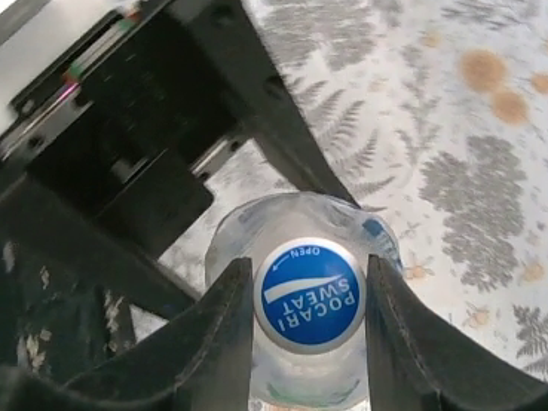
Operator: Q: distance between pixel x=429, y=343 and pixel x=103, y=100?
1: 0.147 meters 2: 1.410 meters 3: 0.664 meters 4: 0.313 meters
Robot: 1
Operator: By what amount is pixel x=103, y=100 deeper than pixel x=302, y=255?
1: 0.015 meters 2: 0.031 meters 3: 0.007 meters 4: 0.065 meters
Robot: 4
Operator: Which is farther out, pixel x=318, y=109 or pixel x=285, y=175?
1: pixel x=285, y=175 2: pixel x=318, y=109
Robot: 2
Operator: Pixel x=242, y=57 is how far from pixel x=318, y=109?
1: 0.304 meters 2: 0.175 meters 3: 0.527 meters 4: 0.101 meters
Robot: 1
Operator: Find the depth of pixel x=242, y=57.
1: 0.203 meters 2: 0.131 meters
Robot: 1
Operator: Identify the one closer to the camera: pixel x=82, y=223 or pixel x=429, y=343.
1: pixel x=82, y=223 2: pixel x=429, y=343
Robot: 2
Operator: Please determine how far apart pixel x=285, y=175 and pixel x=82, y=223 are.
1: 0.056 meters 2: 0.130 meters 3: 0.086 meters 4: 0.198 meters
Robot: 3
